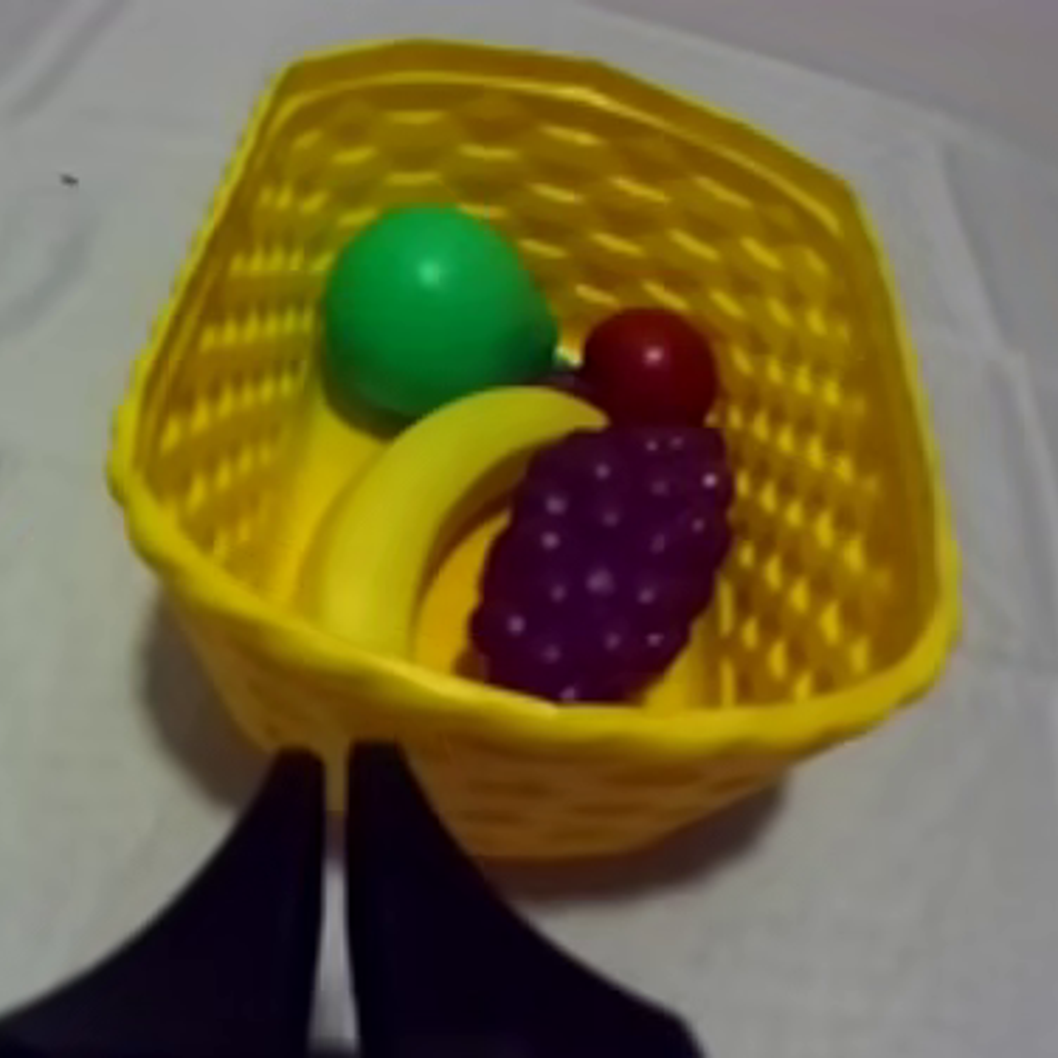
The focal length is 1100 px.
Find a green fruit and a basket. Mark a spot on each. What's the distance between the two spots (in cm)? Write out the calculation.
Green fruit: pixel (437, 316), depth ~ 31.8 cm
Basket: pixel (659, 212), depth ~ 34.3 cm
Gap in the image plane ~ 8.7 cm
Depth gap = 34.3 - 31.8 = 2.5 cm
Distance = sqrt(gap in the image plane**2 + depth gap**2) = sqrt(8.7**2 + 2.5**2) = 9.1 cm
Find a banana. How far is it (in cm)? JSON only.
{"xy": [451, 465], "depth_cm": 31.0}
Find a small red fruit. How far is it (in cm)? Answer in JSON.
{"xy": [648, 370], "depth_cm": 33.7}
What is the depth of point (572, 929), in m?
0.263
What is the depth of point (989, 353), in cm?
43.1
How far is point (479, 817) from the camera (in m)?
0.221
